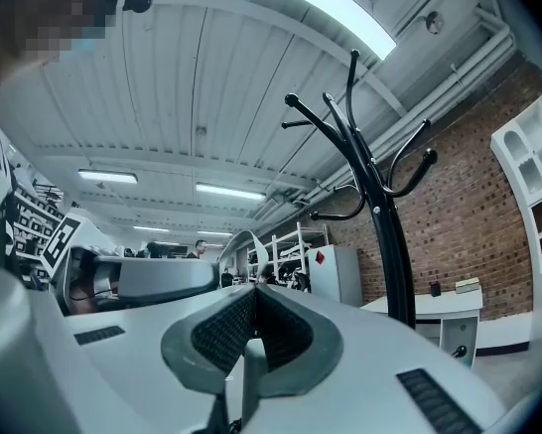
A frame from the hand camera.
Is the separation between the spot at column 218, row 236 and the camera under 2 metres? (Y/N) N
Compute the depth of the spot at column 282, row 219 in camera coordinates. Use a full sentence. The spot at column 282, row 219 appears at a camera distance of 404.8 centimetres.
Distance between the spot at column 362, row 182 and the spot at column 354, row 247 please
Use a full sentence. The 3D distance between the spot at column 362, row 182 and the spot at column 354, row 247 comes to 229.9 centimetres.
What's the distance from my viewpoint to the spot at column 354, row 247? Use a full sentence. The distance from the camera to the spot at column 354, row 247 is 218.9 centimetres.
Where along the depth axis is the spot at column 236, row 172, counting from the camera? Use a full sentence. The distance from the camera to the spot at column 236, row 172 is 225.6 centimetres.
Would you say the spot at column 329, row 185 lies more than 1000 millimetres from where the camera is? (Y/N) Y
